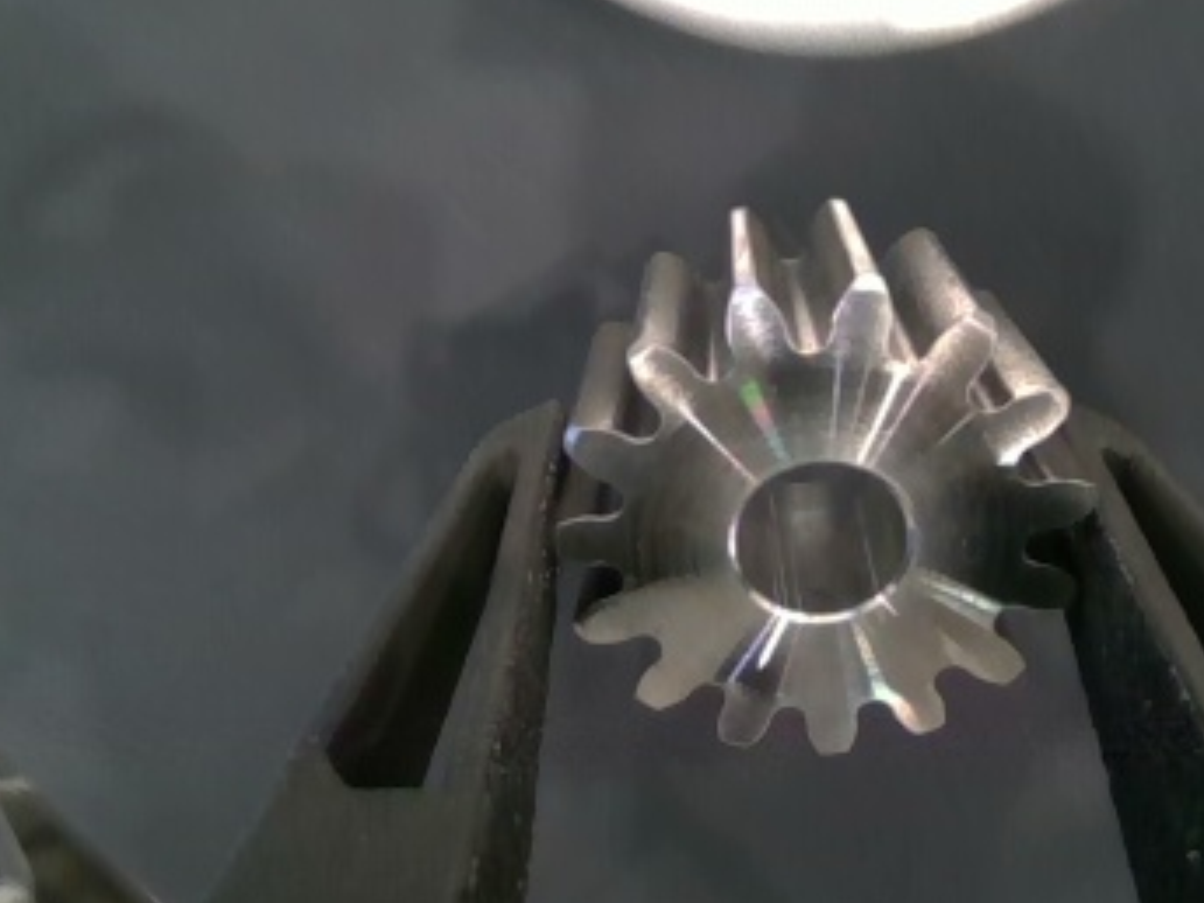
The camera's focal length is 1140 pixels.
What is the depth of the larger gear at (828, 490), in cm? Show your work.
Physical size ≈ 5.3 cm
Endpoints: (721, 736), (936, 246)
Size in pixels = √((936 - 721)² + (736 - 246)²) = 535 px
Distance from the camera = focal length · physical size / size in pixels = 1140 · 5.3 / 535 = 11.3 cm
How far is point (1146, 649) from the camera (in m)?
0.091
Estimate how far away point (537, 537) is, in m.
0.101
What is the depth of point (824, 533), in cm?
10.7
